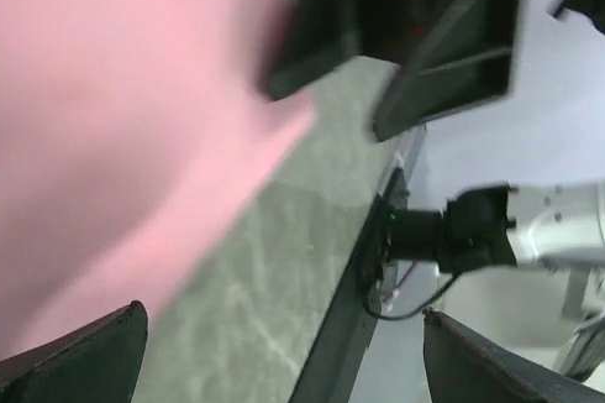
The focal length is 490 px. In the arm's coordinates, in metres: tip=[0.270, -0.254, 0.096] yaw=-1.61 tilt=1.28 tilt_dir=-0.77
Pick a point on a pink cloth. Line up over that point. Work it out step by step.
Pink cloth: at (94, 131)
Going straight down, the gripper lands at: (73, 296)
Offset right in the image ≈ 0.010 m
Offset up in the image ≈ 0.064 m
Image right, in the arm's axes = (cos(yaw), sin(yaw)) = (cos(-1.61), sin(-1.61)) = (-0.039, -0.999)
Image up, in the arm's axes = (-sin(yaw), cos(yaw)) = (0.999, -0.039)
Move = offset right × image right + offset up × image up = 0.010 × (-0.039, -0.999) + 0.064 × (0.999, -0.039) = (0.064, -0.012) m
Goal = tip + move = (0.270, -0.254) + (0.064, -0.012) = (0.334, -0.266) m
Length of the move = √(0.064² + (-0.012)²) = 0.065 m
Lined up to begin with (within 0.02 m)? 0.065 ≥ 0.02, so no
